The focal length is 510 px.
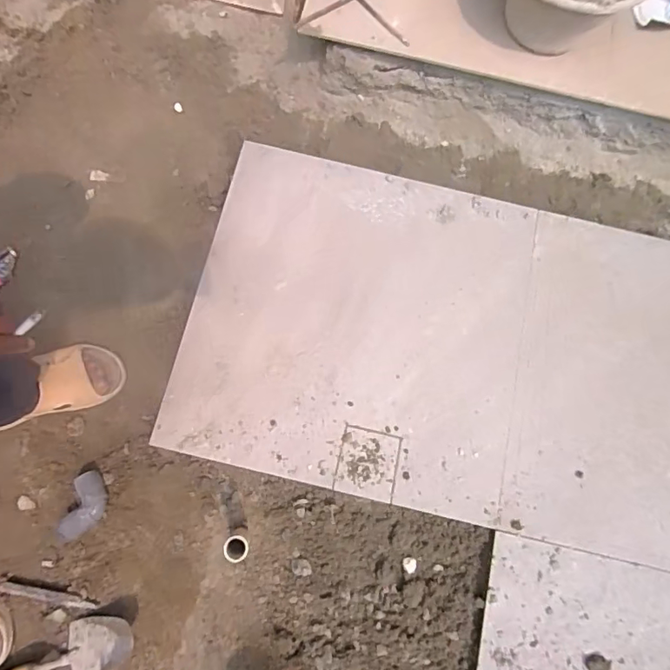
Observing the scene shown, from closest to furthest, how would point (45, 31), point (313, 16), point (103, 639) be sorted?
point (103, 639) → point (313, 16) → point (45, 31)

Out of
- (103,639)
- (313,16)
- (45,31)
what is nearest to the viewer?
(103,639)

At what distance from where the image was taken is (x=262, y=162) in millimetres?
963

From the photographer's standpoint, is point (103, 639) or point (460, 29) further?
point (460, 29)

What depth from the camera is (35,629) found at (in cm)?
82.3

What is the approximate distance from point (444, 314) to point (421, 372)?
0.360 feet

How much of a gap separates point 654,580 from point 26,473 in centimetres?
105.7

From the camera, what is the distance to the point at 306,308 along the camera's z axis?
2.948 ft

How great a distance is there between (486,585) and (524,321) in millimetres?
441

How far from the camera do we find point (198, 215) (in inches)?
38.90

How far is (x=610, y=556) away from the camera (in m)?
0.866

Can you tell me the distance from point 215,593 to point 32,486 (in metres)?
0.359

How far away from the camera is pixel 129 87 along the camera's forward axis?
103.1 cm

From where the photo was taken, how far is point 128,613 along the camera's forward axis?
834 mm

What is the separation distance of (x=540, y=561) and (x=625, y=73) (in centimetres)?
90.3

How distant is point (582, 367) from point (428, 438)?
0.299m

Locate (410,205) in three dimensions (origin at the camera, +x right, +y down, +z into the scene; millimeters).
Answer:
(145, -252, 963)

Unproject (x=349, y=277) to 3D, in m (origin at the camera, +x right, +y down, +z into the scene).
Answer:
(0.026, -0.105, 0.907)

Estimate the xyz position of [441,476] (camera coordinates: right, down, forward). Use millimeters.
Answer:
(179, 235, 875)

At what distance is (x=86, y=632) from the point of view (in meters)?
0.814

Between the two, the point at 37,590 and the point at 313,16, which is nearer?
the point at 37,590

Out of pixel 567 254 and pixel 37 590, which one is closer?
pixel 37 590

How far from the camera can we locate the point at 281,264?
3.013 feet
